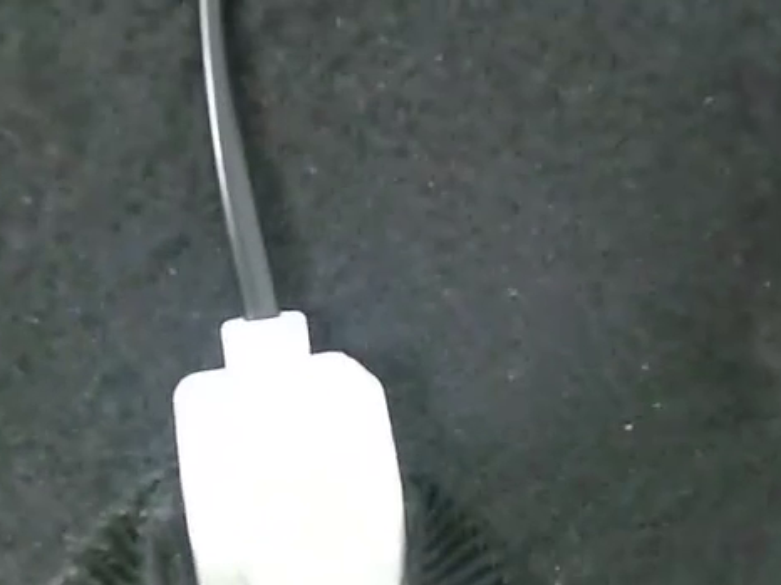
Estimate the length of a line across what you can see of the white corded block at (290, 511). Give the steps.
Actual size ≈ 2.9 cm
Edge pixels: (190, 535), (401, 486)
Apparent size = √((401 - 190)² + (535 - 486)²) = 217 px
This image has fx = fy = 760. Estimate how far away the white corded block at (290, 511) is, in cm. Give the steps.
Distance = focal length × actual size / apparent size = 760 × 2.9 / 217 = 10.2 cm
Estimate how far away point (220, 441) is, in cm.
10.2
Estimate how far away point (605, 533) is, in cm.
13.0
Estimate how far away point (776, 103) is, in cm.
10.8
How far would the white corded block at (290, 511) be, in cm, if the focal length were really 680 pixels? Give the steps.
Distance = focal length × actual size / apparent size = 680 × 2.9 / 217 = 9.1 cm
